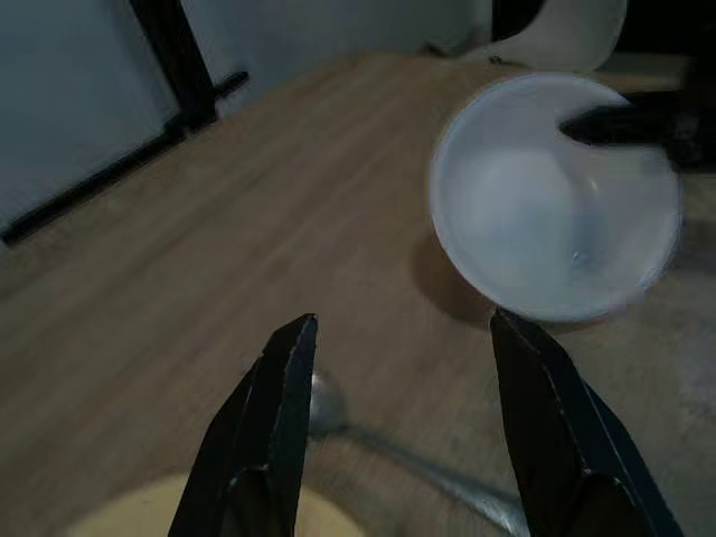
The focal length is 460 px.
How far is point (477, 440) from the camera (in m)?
0.225
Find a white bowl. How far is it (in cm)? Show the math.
Position in the image: (561, 228)
Opposite edges: (476, 98), (628, 302)
Span in pixels = √((628 - 476)² + (302 - 98)²) = 254 px
True span ≈ 14.7 cm
Depth = focal length × true span / span in pixels = 460 × 14.7 / 254 = 26.6 cm
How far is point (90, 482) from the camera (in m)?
0.246
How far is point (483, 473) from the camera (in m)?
0.214
